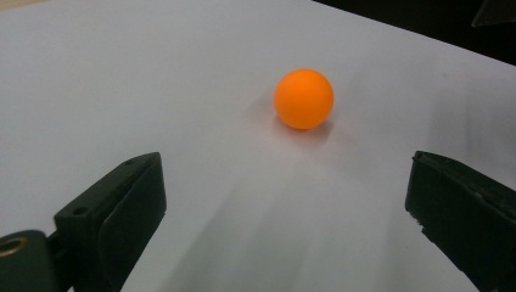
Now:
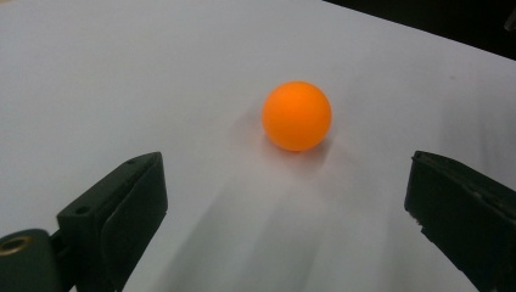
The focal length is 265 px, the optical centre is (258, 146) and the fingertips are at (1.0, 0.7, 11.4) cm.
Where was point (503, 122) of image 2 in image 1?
[488, 115]
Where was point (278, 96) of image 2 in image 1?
[288, 81]
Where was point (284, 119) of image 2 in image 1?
[294, 100]
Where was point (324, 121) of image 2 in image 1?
[328, 102]
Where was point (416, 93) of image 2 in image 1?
[411, 87]
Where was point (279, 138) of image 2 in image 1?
[288, 117]
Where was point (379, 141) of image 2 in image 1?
[376, 126]
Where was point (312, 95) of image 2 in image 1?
[317, 80]
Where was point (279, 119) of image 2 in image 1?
[289, 101]
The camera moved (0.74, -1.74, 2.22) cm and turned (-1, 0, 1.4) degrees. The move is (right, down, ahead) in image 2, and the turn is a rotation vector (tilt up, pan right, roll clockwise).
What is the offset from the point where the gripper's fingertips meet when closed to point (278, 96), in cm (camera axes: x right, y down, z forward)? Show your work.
In image 1: (288, 81)
Lens distortion: small
Without the rotation = (288, 81) rotated by (1, 0, -1.4) degrees = (286, 75)
Parallax in y = 75 − 96 = -21 px
Pixels from centre = 75 − 146 = -71 px
Depth = (focal length × move down − pixels from centre × move ahead) ÷ parallax = (265 × (-1.74) − (-71) × 2.22) ÷ (-21) = (-461.1 − (-157.62)) ÷ (-21) = -303.48 ÷ (-21) = 14.5 cm
Right of the camera = (x − centre x) × depth ÷ focal length = (278 − 258) × 14.5 ÷ 265 = 1.1 cm
Down from the camera = (y − centre y) × depth ÷ focal length = (96 − 146) × 14.5 ÷ 265 = -2.7 cm
Offset = (right, down, depth) − fingertips = (1.1, -2.7, 14.5) − (1.0, 0.7, 11.4) = (0.1, -3.4, 3.1) cm
Between the fingers? no
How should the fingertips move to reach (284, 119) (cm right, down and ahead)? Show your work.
In image 1: (294, 100)
Lens distortion: small
Without the rotation = (294, 100) rotated by (1, 0, -1.4) degrees = (293, 94)
Parallax in y = 94 − 119 = -25 px
Pixels from centre = 94 − 146 = -52 px
Depth = (focal length × move down − pixels from centre × move ahead) ÷ parallax = (265 × (-1.74) − (-52) × 2.22) ÷ (-25) = (-461.1 − (-115.44)) ÷ (-25) = -345.66 ÷ (-25) = 13.8 cm
Right of the camera = (x − centre x) × depth ÷ focal length = (284 − 258) × 13.8 ÷ 265 = 1.4 cm
Down from the camera = (y − centre y) × depth ÷ focal length = (119 − 146) × 13.8 ÷ 265 = -1.4 cm
Offset = (right, down, depth) − fingertips = (1.4, -1.4, 13.8) − (1.0, 0.7, 11.4) = (0.4, -2.1, 2.4) cm
Between the fingers? no
